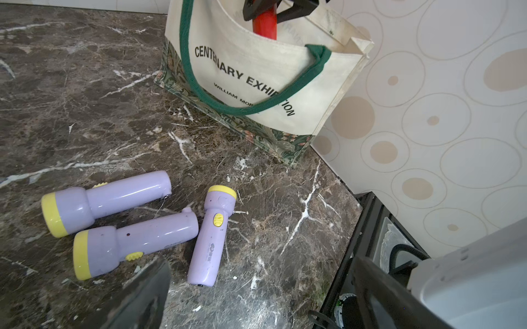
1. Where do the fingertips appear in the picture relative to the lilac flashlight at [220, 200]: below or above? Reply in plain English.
The fingertips appear below the lilac flashlight at [220, 200] in the picture.
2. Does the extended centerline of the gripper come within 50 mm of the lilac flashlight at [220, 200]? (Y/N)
N
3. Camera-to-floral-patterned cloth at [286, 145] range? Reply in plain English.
It's roughly 392 mm from the lens.
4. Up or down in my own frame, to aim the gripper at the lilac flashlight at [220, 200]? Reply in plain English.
In the gripper's own frame, pointing straight at the lilac flashlight at [220, 200] requires the gripper to move down.
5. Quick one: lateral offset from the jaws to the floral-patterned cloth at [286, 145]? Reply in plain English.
54 mm to the right to line up with the floral-patterned cloth at [286, 145].
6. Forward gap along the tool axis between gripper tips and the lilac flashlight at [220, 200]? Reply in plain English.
151 mm along the approach axis.
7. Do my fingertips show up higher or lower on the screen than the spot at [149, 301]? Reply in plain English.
The fingertips are higher in the 2D image.
